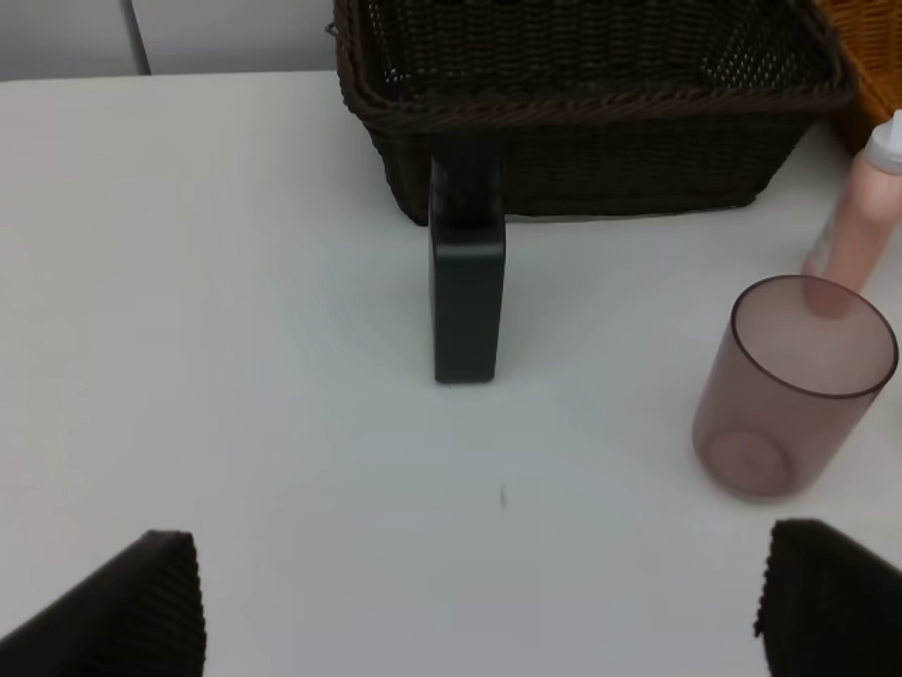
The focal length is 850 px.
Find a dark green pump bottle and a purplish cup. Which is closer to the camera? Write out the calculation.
Dark green pump bottle: at (468, 289), depth ≈ 40.2 cm
Purplish cup: at (797, 388), depth ≈ 35.1 cm
Depths: 35.1 < 40.2
Answer: purplish cup
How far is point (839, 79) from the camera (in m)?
0.490
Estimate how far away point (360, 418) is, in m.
0.449
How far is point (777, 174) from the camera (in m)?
0.588
